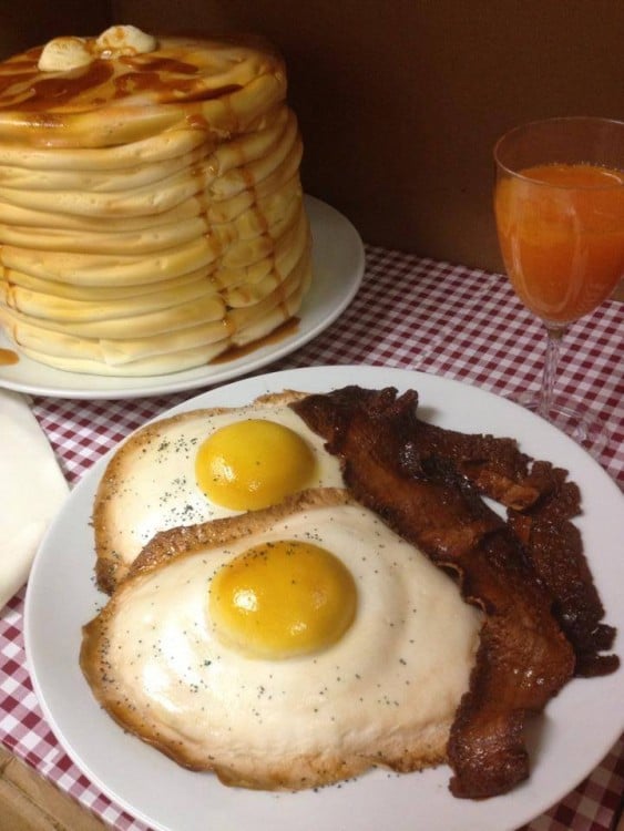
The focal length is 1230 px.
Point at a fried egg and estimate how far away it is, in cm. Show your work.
Location: (284, 645)
Opposite edges: (84, 645), (477, 645)
Span in pixels = 477 - 84 = 393 px
True span ≈ 16.2 cm
Depth = focal length · true span / span in pixels = 1230 · 16.2 / 393 = 50.7 cm
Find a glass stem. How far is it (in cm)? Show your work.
Location: (550, 369)
Opposite edges: (543, 418), (556, 327)
Span in pixels = √((556 - 543)² + (418 - 327)²) = 92 px
True span ≈ 5.0 cm
Depth = focal length · true span / span in pixels = 1230 · 5.0 / 92 = 66.8 cm
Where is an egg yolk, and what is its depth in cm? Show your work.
Location: (282, 599)
Opposite edges: (208, 609), (356, 591)
Span in pixels = √((356 - 208)² + (609 - 591)²) = 149 px
True span ≈ 6.1 cm
Depth = focal length · true span / span in pixels = 1230 · 6.1 / 149 = 50.4 cm
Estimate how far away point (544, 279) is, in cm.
62.1
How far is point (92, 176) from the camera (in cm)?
62.6
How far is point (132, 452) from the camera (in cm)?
61.3
